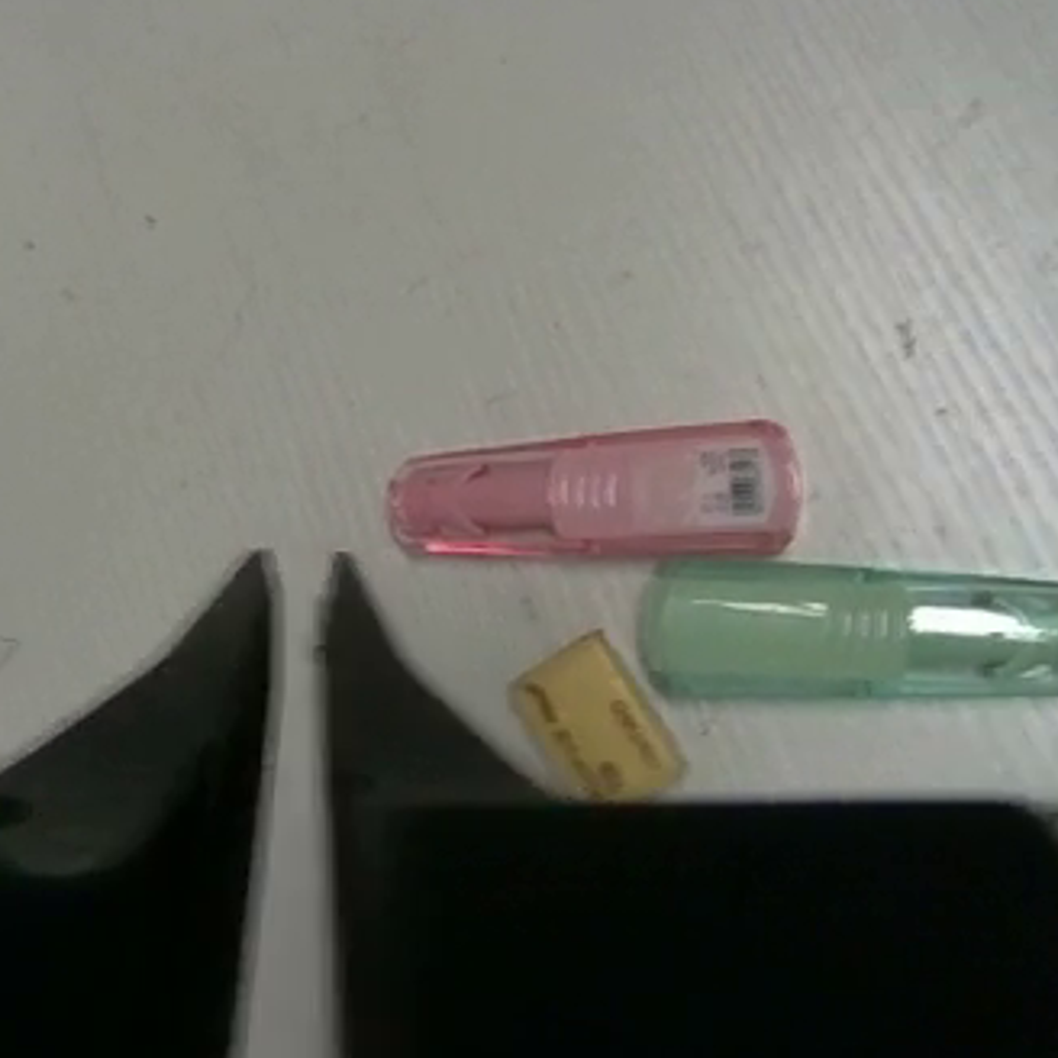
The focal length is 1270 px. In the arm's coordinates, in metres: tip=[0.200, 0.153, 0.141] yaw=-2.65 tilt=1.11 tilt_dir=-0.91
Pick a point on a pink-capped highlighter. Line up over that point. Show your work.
Pink-capped highlighter: pixel (685, 488)
Spot straight below the gripper: (515, 633)
Error right in the image ≈ 0.037 m
Error up in the image ≈ 0.027 m
Image right, in the arm's axes = (cos(yaw), sin(yaw)) = (cos(-2.65), sin(-2.65)) = (-0.882, -0.472)
Image up, in the arm's axes = (-sin(yaw), cos(yaw)) = (0.472, -0.882)
Move = error right × image right + error up × image up = 0.037 × (-0.882, -0.472) + 0.027 × (0.472, -0.882) = (-0.020, -0.041) m
Goal = tip + move = (0.200, 0.153) + (-0.020, -0.041) = (0.180, 0.112) m
Length of the move = √((-0.020)² + (-0.041)²) = 0.046 m
Lined up to begin with (within 0.02 m)? 0.046 ≥ 0.02, so no
